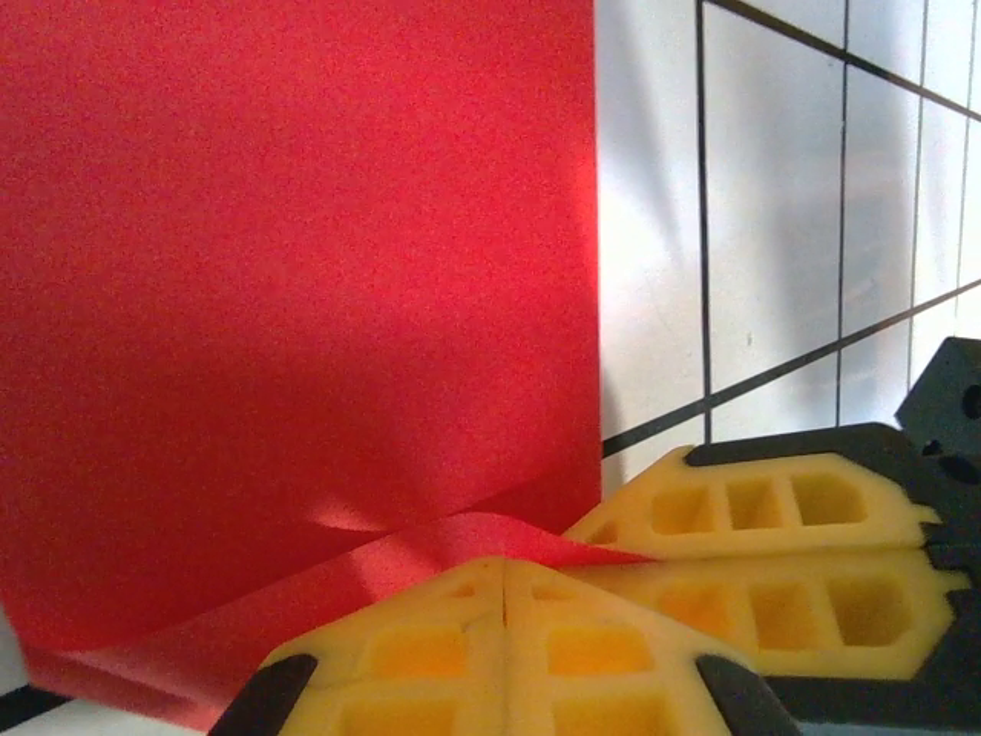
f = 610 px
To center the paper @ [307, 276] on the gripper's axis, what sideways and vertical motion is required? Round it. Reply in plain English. 3 centimetres to the left and 5 centimetres up to line up with the paper @ [307, 276].
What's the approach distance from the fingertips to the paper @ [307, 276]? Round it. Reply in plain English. 1 centimetre from the fingertips.
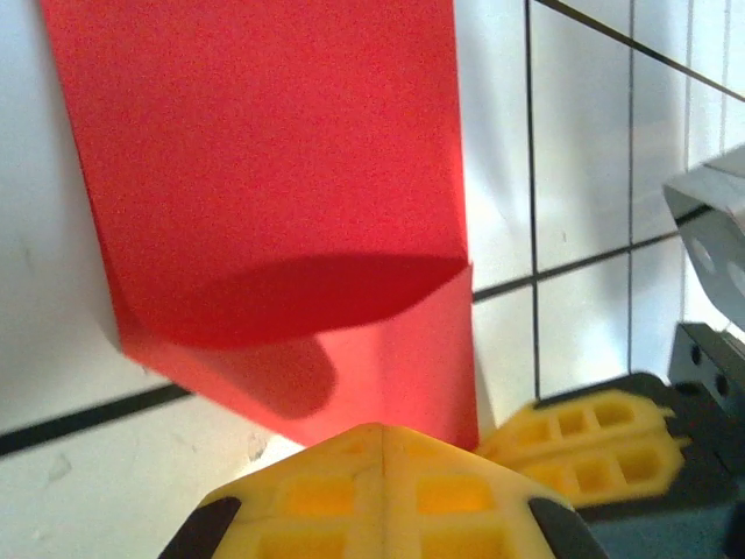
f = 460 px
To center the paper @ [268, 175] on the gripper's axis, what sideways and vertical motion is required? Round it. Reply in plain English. 2 centimetres to the left and 5 centimetres up to line up with the paper.
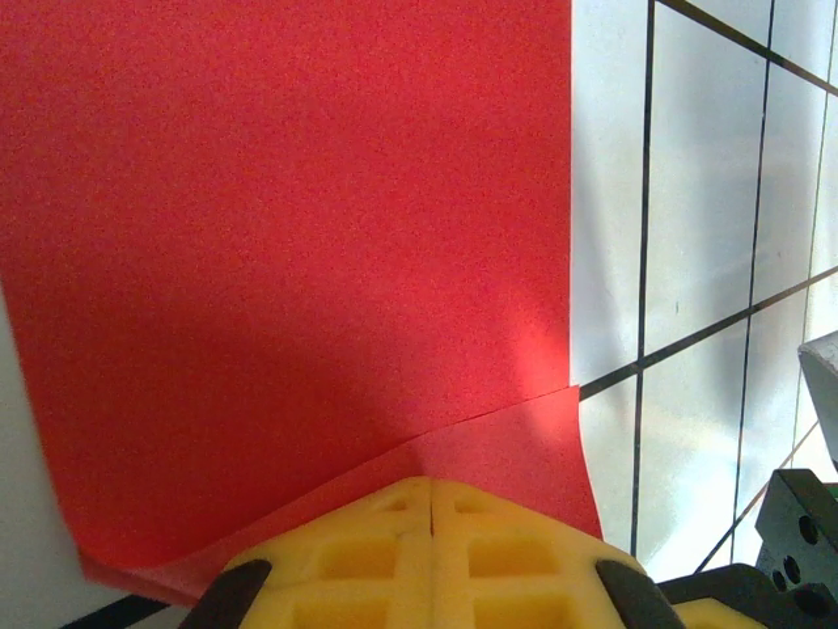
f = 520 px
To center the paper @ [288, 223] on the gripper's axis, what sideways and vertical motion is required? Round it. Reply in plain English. 2 centimetres to the left and 5 centimetres up to line up with the paper @ [288, 223].
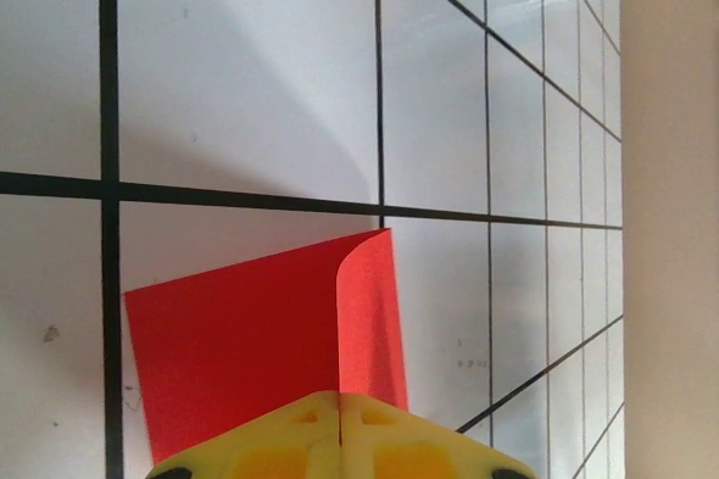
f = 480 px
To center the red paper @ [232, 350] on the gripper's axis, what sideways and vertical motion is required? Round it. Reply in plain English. 2 centimetres to the left and 1 centimetre up to line up with the red paper.
